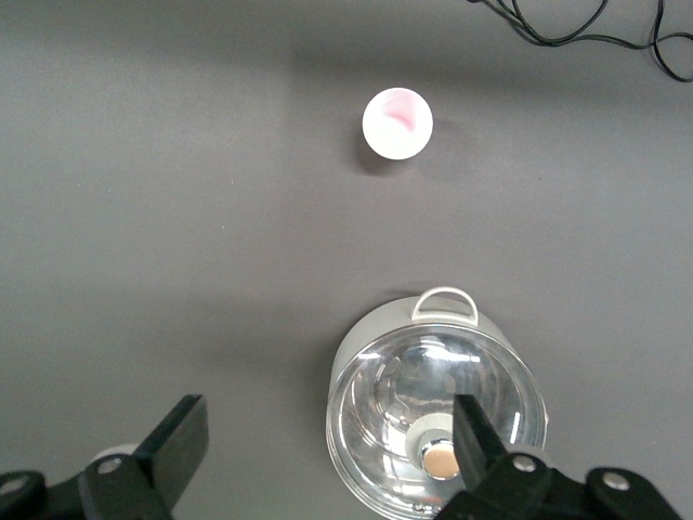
Estimate the distance between the camera and the pink cup seen at column 396, row 124. (Unit: m)
Answer: It's 0.511 m away.
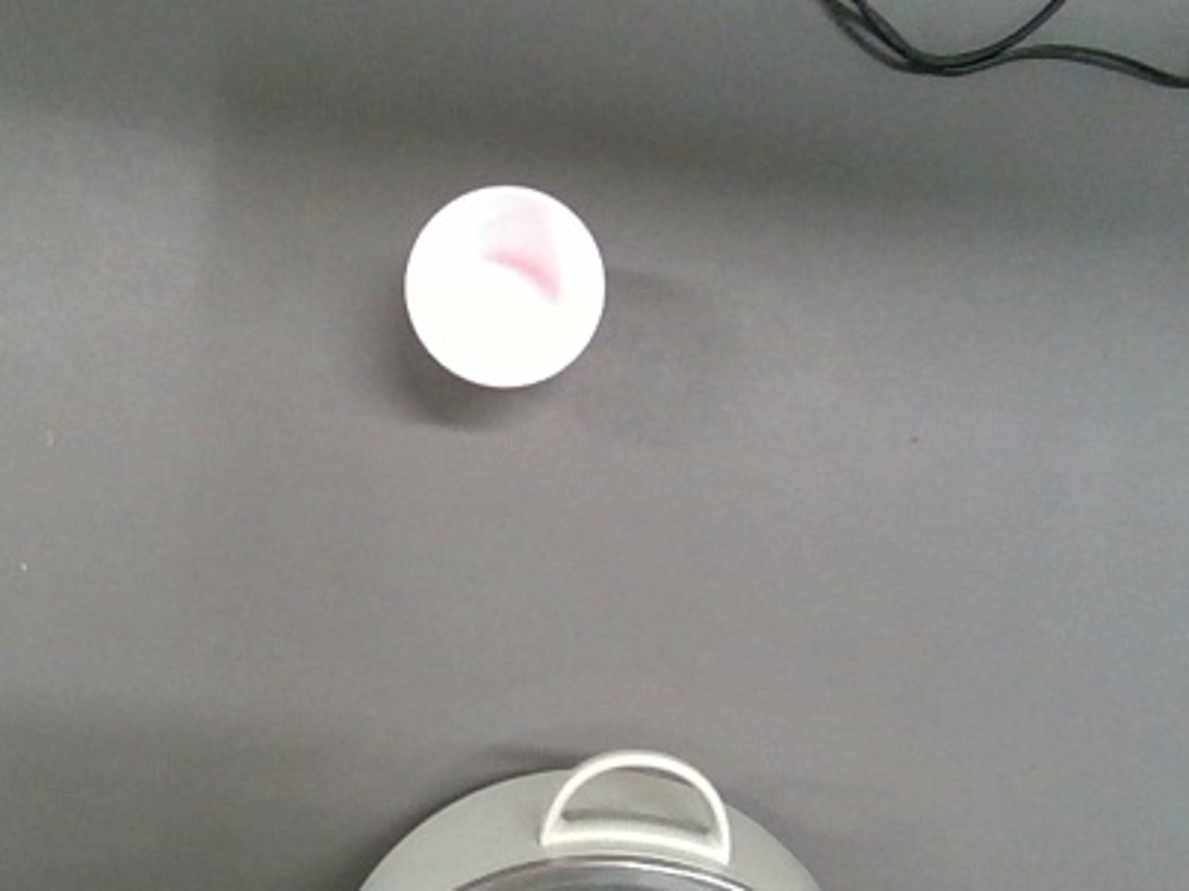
Estimate the distance between the camera and the cup seen at column 508, row 290. (Unit: m)
Answer: It's 0.496 m away.
